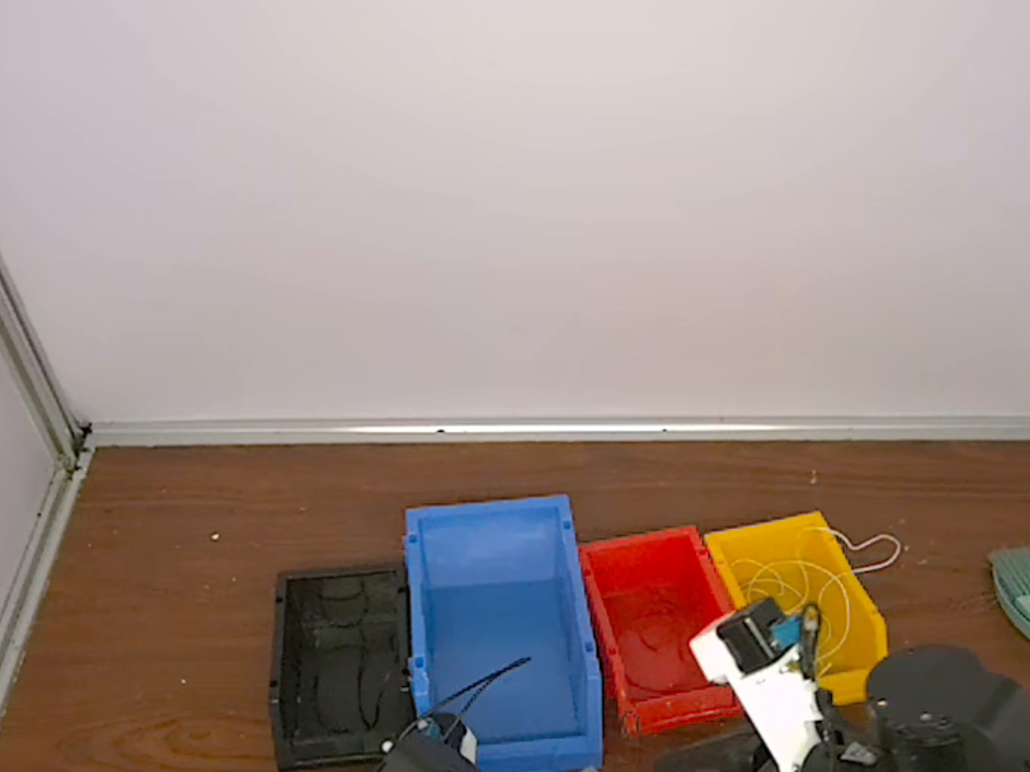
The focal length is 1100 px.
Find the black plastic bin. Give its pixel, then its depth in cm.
(343, 639), 106.7 cm
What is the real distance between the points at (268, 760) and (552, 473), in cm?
44.7
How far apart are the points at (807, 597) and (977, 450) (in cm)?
31.4
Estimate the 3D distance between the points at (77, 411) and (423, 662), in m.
0.624
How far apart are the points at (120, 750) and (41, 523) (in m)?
0.359
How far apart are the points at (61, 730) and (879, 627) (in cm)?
75.5
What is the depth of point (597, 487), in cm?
120.9
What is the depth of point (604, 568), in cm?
101.4
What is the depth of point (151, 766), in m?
0.983
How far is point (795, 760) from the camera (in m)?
0.604
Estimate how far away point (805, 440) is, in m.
1.236
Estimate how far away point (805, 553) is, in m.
1.072
